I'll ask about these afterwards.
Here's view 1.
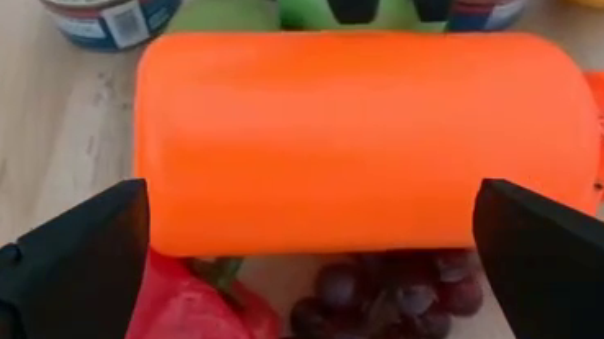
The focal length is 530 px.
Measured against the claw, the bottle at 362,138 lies right.
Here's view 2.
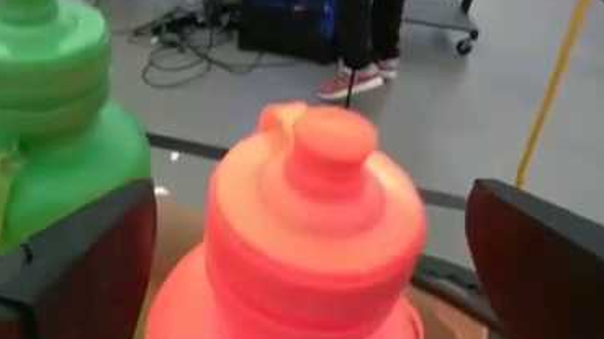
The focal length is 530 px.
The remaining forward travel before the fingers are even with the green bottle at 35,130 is six centimetres.
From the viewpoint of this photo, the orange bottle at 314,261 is twelve centimetres away.
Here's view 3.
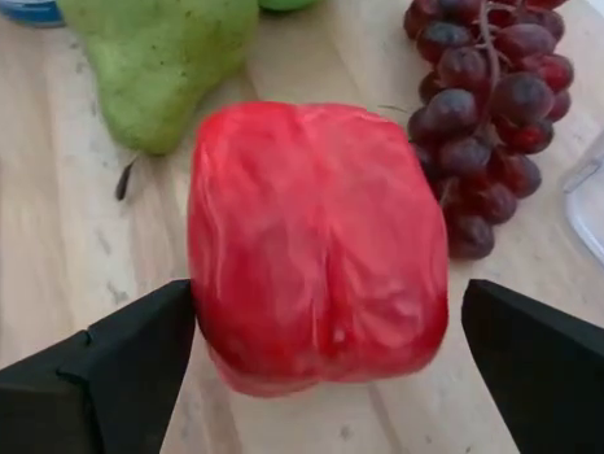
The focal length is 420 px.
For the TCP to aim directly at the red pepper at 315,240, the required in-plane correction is zero centimetres to the left and two centimetres up.
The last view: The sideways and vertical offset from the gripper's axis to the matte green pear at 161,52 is six centimetres to the left and six centimetres up.
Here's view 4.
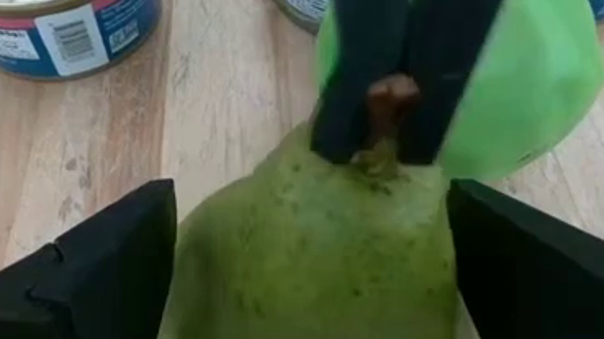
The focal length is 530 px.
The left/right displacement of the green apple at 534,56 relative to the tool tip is six centimetres to the right.
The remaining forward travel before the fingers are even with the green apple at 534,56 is three centimetres.
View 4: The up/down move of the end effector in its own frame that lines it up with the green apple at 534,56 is two centimetres up.
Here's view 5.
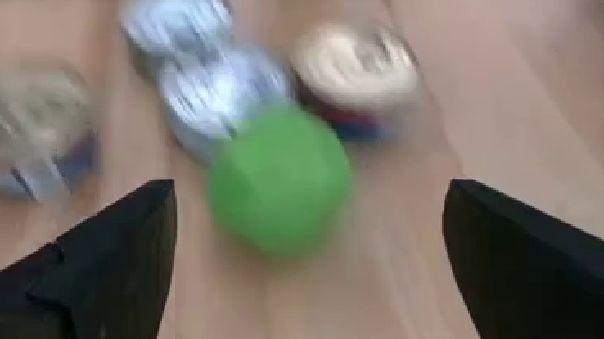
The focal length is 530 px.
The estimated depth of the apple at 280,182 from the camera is twenty-seven centimetres.
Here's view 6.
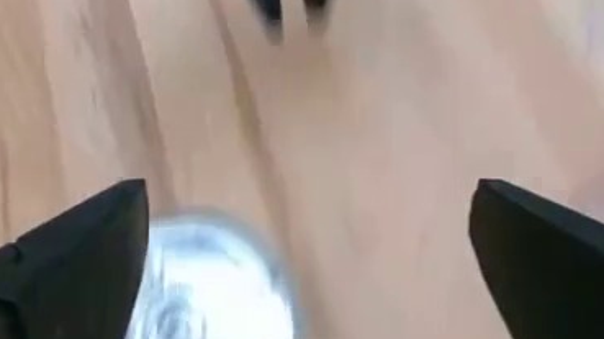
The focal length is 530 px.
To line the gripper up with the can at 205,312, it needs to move three centimetres to the left.
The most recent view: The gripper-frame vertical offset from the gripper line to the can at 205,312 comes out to eight centimetres down.
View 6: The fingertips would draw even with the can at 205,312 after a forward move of five centimetres.
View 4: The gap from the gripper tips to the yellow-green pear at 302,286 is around three centimetres.
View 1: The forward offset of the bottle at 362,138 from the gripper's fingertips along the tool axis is four centimetres.
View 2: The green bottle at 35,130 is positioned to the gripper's left.
